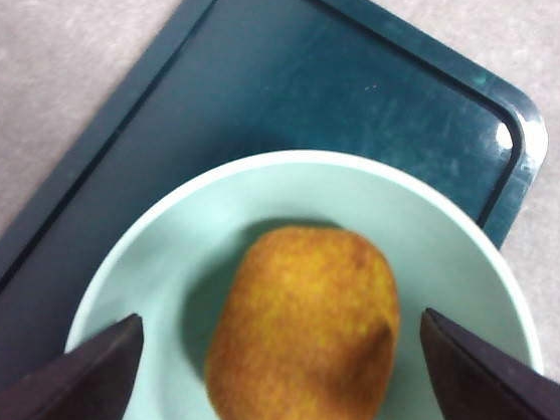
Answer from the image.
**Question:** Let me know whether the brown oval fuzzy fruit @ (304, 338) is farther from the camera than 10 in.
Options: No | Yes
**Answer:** No

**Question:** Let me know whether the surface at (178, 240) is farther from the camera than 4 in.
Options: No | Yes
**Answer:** Yes

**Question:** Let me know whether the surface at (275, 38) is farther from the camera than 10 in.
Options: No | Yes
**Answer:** No

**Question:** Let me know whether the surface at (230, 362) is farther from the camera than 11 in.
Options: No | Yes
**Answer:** No

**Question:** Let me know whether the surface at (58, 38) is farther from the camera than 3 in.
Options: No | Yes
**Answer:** Yes

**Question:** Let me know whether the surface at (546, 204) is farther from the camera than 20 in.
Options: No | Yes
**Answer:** No

